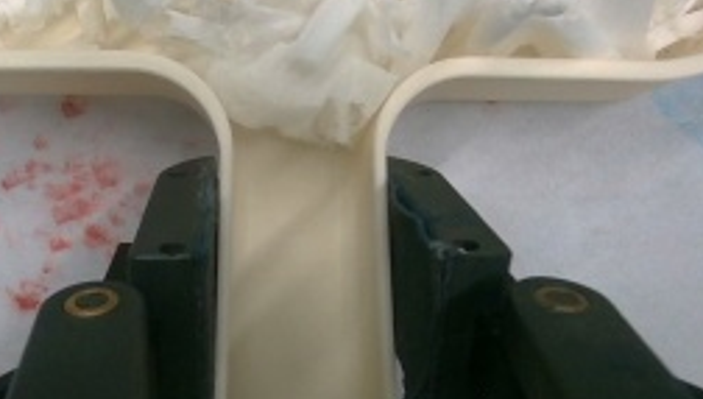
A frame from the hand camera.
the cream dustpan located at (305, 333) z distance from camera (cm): 9.7
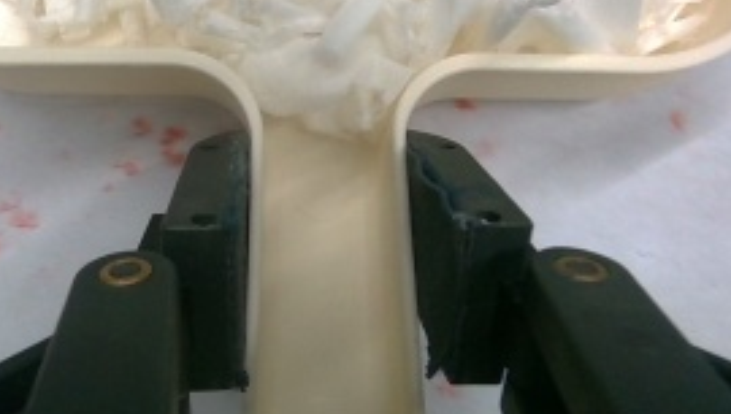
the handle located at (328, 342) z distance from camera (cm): 9.8
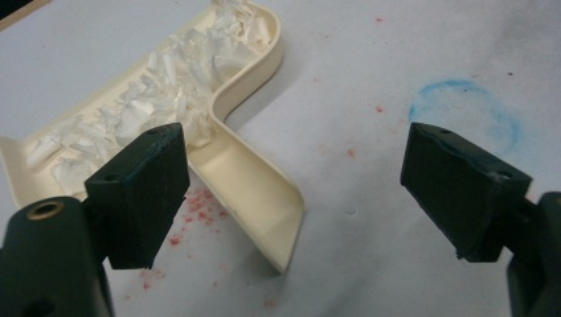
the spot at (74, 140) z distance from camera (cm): 17.4
